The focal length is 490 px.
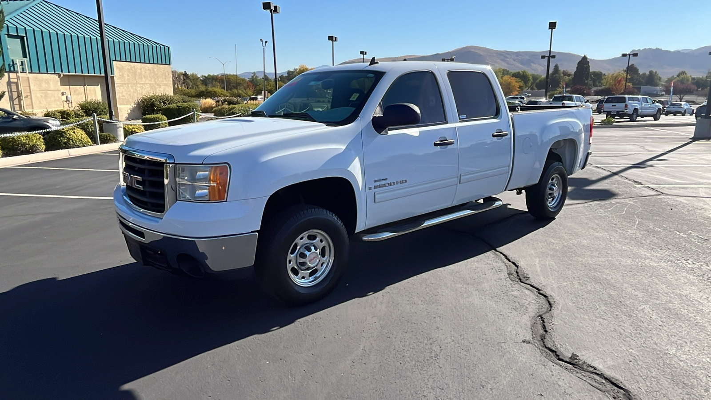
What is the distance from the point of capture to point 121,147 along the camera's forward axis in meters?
4.30

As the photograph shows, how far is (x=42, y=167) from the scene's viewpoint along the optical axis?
1202cm

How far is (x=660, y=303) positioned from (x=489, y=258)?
1.63 m

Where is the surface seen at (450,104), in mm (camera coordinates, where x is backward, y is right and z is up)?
(-5074, 982, 991)

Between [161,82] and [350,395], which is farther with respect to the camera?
[161,82]

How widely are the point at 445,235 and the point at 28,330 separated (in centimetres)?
437

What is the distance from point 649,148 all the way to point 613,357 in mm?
14697

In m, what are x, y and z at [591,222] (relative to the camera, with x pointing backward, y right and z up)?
(-6.66, 3.21, -0.31)

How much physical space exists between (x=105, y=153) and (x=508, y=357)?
14.5m

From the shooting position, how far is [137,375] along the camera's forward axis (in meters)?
3.17

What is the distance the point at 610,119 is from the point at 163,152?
3001cm

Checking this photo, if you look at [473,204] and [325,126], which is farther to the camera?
[473,204]

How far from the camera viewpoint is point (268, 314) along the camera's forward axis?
4012 millimetres

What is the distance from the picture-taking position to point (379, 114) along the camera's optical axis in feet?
14.6

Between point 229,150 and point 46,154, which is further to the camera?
point 46,154

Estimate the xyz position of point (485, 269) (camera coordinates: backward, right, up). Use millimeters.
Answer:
(-4973, 1322, -705)

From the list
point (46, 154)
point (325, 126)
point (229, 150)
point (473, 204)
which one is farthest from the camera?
point (46, 154)

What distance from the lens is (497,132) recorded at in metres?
5.43

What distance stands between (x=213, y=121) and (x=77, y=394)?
2670 millimetres

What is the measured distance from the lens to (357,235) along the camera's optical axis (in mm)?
4516

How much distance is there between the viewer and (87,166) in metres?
11.9

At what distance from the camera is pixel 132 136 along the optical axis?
4.46 metres

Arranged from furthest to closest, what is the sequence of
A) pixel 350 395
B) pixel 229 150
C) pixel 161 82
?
1. pixel 161 82
2. pixel 229 150
3. pixel 350 395
